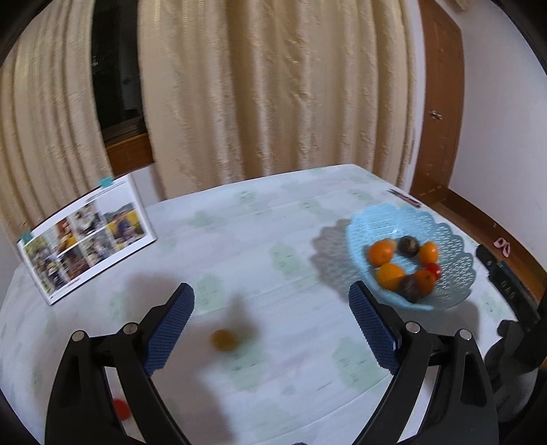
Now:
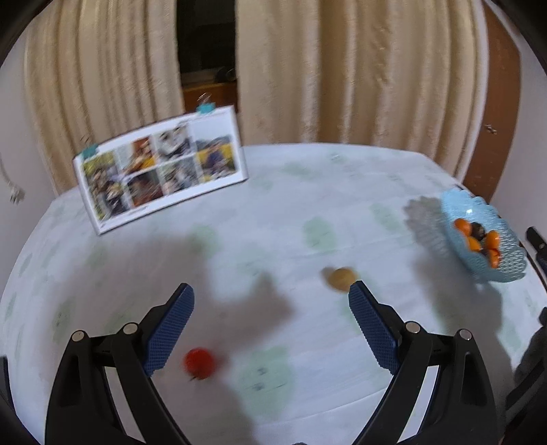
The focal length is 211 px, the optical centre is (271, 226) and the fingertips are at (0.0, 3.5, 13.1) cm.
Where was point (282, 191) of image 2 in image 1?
[183, 249]
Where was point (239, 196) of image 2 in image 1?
[147, 260]
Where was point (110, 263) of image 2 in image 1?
[60, 330]
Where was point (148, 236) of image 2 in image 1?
[82, 304]
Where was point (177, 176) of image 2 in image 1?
[96, 248]
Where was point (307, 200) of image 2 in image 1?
[205, 254]
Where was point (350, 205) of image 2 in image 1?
[247, 253]
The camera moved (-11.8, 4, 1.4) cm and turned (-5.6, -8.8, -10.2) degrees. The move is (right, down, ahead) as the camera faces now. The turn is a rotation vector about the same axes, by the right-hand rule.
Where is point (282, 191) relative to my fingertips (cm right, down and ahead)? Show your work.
Same point in image 1: (183, 249)
Lens distortion: too large to triangulate
Depth ≈ 35.3 cm
Right of the camera = (x − centre x) × depth ÷ focal length = (282 − 271) × 35.3 ÷ 211 = 1.8 cm
Down from the camera = (y − centre y) × depth ÷ focal length = (191 − 226) × 35.3 ÷ 211 = -5.9 cm
Offset = (right, down, depth) − fingertips = (1.8, -5.9, 35.3) − (0.0, 3.5, 13.1) = (1.8, -9.4, 22.2) cm
Is that point where the fingertips would close? no
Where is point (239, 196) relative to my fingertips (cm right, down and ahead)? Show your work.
Same point in image 1: (147, 260)
Lens distortion: too large to triangulate
Depth ≈ 34.3 cm
Right of the camera = (x − centre x) × depth ÷ focal length = (239 − 271) × 34.3 ÷ 211 = -5.2 cm
Down from the camera = (y − centre y) × depth ÷ focal length = (196 − 226) × 34.3 ÷ 211 = -4.9 cm
Offset = (right, down, depth) − fingertips = (-5.2, -4.9, 34.3) − (0.0, 3.5, 13.1) = (-5.2, -8.4, 21.2) cm
Is that point where the fingertips would close? no
